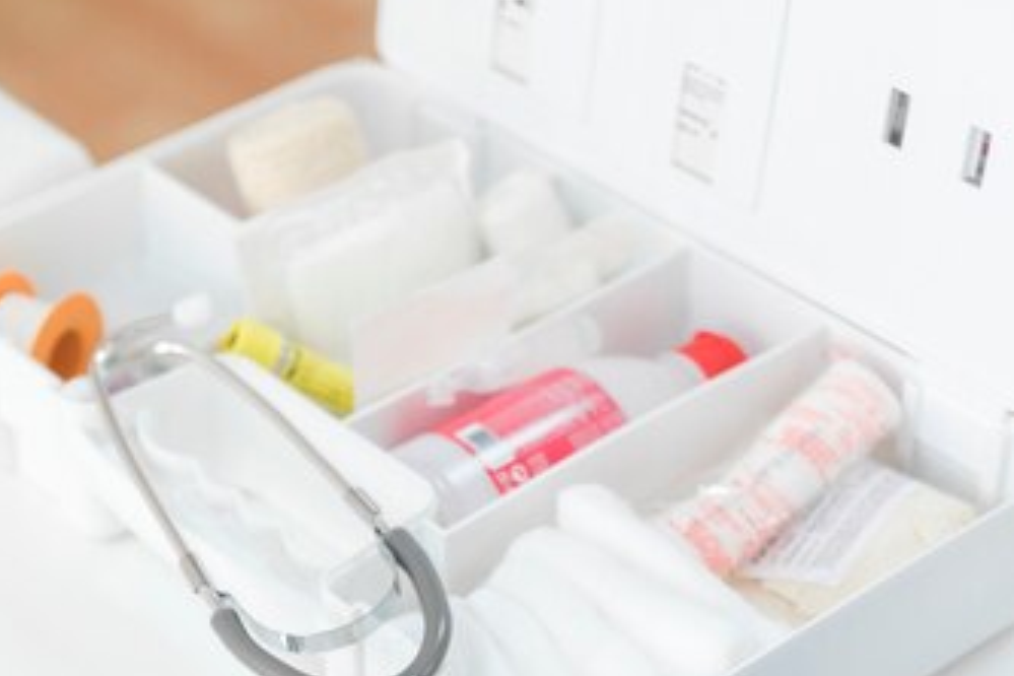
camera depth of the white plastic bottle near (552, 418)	49 in
